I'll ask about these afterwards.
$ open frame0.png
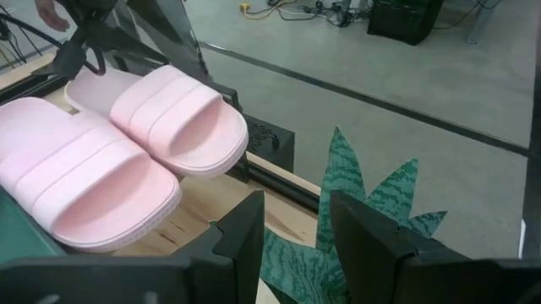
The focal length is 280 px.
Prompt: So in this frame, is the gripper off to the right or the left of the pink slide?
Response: Right

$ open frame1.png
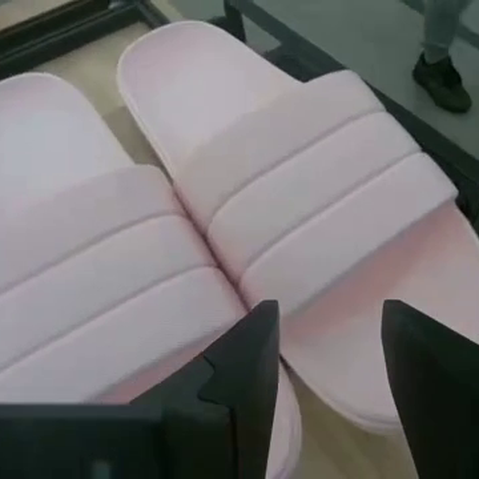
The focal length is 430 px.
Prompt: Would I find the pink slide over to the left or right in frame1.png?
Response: Right

